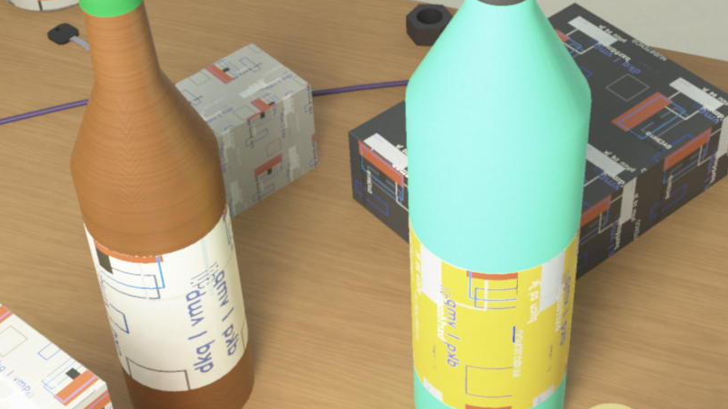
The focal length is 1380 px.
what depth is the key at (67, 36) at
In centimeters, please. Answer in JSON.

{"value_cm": 108.7}

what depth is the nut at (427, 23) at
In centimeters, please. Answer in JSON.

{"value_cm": 108.0}

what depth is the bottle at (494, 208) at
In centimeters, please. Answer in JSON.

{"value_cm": 64.7}

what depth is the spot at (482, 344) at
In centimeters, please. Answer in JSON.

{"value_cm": 71.6}

